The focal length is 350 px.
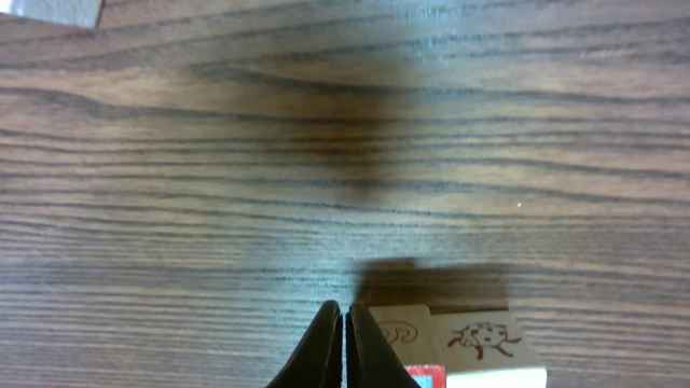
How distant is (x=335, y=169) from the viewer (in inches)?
4.71

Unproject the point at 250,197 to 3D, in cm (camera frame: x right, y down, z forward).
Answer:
(-3.3, 0.2, 12.5)

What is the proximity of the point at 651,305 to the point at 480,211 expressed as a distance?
0.249 ft

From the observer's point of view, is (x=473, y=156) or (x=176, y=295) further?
(x=176, y=295)

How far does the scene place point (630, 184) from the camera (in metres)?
0.115

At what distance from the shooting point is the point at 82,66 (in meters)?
0.114

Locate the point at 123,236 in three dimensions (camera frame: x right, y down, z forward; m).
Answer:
(-0.084, 0.017, 0.133)

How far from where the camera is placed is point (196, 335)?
14.6cm

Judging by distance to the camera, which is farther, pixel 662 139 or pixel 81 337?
pixel 81 337

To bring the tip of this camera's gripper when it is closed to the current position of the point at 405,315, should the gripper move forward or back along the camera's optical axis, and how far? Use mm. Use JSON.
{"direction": "forward", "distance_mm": 34}

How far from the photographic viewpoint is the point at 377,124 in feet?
0.374

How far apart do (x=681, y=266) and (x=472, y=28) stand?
0.113 meters

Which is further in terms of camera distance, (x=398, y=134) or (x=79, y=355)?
(x=79, y=355)

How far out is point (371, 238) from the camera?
0.127m

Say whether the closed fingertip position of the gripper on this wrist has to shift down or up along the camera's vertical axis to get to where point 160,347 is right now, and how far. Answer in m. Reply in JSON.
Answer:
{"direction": "down", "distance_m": 0.032}

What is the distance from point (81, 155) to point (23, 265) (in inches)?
2.28

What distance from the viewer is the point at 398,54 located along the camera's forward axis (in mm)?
107

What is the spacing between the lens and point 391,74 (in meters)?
0.109

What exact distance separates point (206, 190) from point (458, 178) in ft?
0.290

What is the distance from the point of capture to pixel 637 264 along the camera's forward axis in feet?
0.406

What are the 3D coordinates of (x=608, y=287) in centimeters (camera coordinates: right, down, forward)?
(9.8, 3.5, 12.7)

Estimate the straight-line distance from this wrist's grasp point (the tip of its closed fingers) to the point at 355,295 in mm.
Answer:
41

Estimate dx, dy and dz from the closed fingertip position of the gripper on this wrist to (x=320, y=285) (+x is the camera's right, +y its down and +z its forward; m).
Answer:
(-0.008, 0.001, 0.039)

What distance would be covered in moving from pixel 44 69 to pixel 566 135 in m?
0.172

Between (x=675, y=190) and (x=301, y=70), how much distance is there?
129 mm
